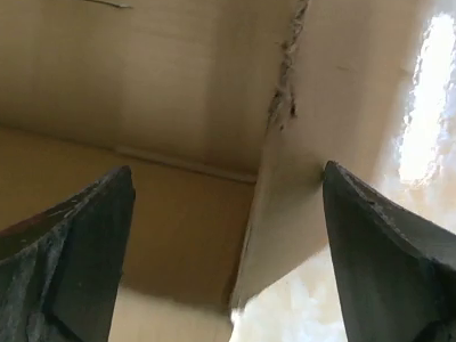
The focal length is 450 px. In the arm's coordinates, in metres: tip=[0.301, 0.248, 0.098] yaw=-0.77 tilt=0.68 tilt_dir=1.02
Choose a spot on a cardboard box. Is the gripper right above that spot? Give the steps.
Cardboard box: at (244, 73)
Where the gripper would land: (258, 120)
Offset right in the image ≈ -0.007 m
Offset up in the image ≈ 0.025 m
Image right, in the arm's axes = (cos(yaw), sin(yaw)) = (cos(-0.77), sin(-0.77)) = (0.718, -0.696)
Image up, in the arm's axes = (-sin(yaw), cos(yaw)) = (0.696, 0.718)
Move = offset right * image right + offset up * image up = -0.007 * (0.718, -0.696) + 0.025 * (0.696, 0.718) = (0.012, 0.023) m
Goal = tip + move = (0.301, 0.248) + (0.012, 0.023) = (0.313, 0.271) m
Length of the move = sqrt(0.012^2 + 0.023^2) = 0.026 m
Lined up (within 0.02 m)? 0.026 >= 0.02, so no
